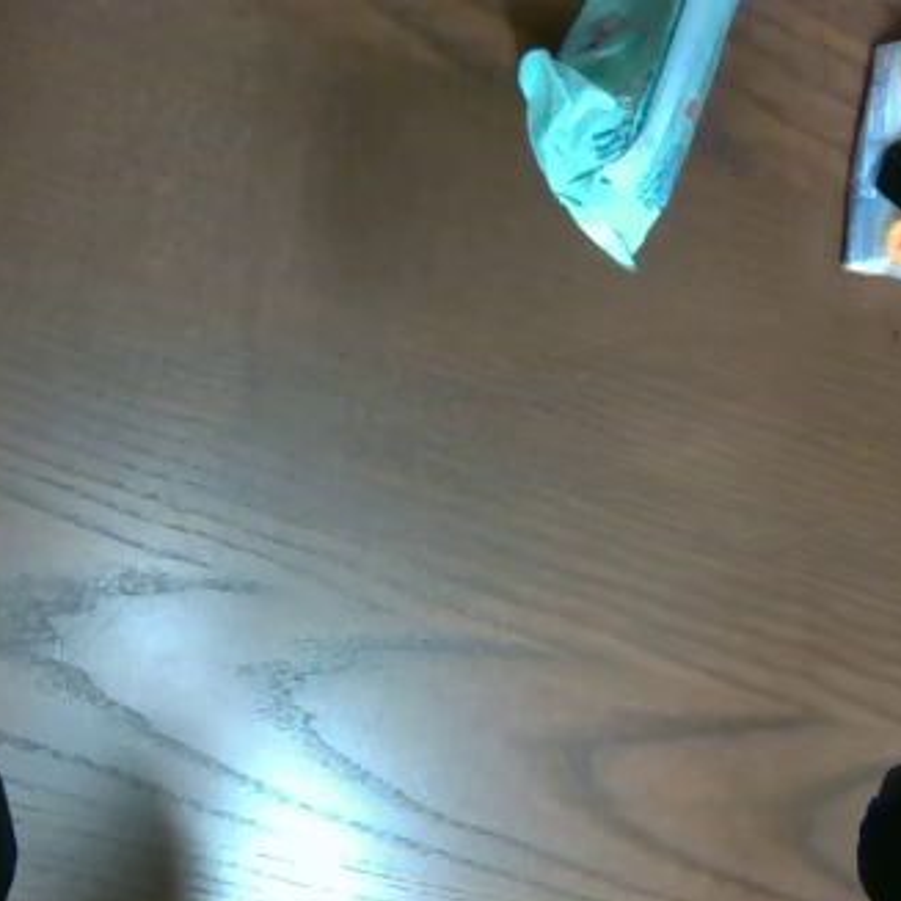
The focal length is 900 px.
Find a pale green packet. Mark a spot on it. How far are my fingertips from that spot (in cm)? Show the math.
Where the fingertips would meet: pixel (427, 815), depth: about 9.5 cm
Pale green packet: pixel (621, 92), depth: about 26.5 cm
Forward = object depth - fingertip depth = 26.5 - 9.5 = 17.0 cm
Right of the fingertips: about 5.6 cm
Down from the fingertips: about -15.4 cm
Total distance = sqrt(forward^2 + right^2 + down^2) = sqrt(17.0^2 + 5.6^2 + (-15.4)^2) = 23.6 cm
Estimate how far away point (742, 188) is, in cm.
30.6
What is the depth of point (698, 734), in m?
0.341
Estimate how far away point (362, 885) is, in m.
0.334
